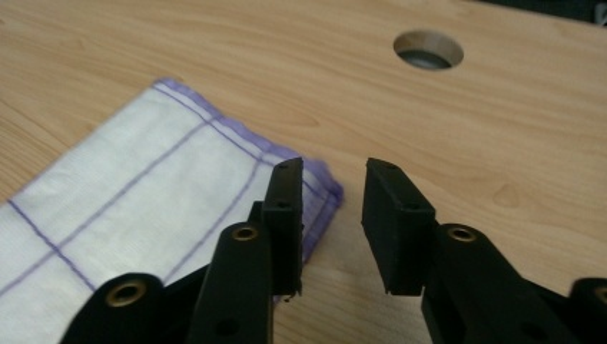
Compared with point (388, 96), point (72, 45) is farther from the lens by 3.6 centimetres.
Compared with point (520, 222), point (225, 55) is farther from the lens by 7.8 centimetres.
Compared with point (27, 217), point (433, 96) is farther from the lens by 4.7 centimetres.
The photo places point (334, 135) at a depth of 18.0 centimetres.
